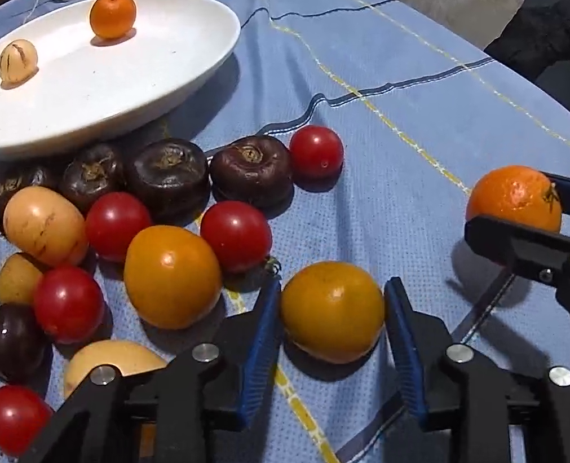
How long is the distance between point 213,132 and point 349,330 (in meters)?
0.15

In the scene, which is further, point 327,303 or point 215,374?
point 327,303

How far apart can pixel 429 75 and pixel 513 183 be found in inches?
8.34

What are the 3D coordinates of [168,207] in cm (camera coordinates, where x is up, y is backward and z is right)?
(1.0, -15.4, -5.4)

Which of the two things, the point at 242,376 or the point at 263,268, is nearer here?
the point at 242,376

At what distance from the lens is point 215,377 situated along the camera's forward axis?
7.5cm

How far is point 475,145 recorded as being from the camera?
0.22 meters

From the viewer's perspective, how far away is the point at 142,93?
0.21 meters

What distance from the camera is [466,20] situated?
1136mm

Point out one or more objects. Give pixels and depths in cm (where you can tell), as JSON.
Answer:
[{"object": "small orange mandarin", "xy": [112, 15], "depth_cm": 23.6}, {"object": "white oval plate", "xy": [156, 86]}, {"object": "blue checked tablecloth", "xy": [393, 69], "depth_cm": 27.9}, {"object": "green stem scar", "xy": [551, 195], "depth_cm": 11.1}, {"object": "pale tan loquat-like fruit", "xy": [18, 61]}, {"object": "round yellow-orange tomato", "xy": [334, 311], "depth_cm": 10.7}]

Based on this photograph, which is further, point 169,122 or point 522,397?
point 169,122

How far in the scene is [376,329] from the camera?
0.364ft

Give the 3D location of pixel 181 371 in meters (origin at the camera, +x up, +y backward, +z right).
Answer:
(-0.033, -0.074, -0.025)

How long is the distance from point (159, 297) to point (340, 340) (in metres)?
0.06

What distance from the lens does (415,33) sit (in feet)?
1.11

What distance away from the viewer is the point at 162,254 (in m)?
0.11

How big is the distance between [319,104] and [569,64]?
116.7cm

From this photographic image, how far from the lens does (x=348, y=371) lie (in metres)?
0.12
